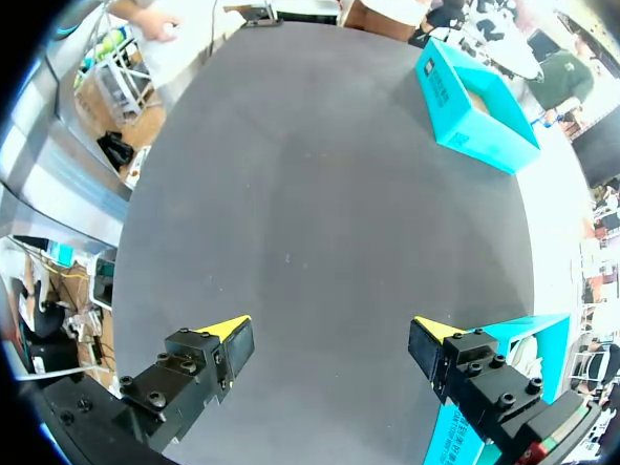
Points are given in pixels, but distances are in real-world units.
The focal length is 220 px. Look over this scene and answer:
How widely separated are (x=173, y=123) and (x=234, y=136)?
0.599ft

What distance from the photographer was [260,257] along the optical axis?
0.330 metres

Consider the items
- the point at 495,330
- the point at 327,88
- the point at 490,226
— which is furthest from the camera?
the point at 327,88

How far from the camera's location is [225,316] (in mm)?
302

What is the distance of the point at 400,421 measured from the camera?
0.855ft

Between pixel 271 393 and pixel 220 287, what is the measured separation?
18.3 centimetres

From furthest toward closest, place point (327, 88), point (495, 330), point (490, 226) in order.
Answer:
point (327, 88), point (490, 226), point (495, 330)

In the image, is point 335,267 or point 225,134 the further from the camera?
point 225,134

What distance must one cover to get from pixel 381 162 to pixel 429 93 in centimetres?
29.8

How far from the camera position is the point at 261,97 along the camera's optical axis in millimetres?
423

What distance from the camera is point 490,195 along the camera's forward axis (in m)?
0.399

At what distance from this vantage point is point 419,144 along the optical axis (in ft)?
1.363

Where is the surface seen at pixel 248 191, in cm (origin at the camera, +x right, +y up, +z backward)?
(-10.5, 6.9, -35.8)

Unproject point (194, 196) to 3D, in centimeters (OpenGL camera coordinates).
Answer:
(-20.5, 6.4, -35.0)

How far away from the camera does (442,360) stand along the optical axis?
2.63 inches

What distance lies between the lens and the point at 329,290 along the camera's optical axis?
323mm

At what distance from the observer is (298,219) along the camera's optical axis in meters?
0.350

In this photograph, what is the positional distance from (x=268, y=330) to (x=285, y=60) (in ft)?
2.105

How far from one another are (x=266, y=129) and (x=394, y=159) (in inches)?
10.16

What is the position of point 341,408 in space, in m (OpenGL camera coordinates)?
(0.042, -0.282, -0.269)

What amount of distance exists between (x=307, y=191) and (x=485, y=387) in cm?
35.0

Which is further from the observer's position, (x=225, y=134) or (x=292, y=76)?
(x=292, y=76)

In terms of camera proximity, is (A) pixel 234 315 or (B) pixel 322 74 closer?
(A) pixel 234 315
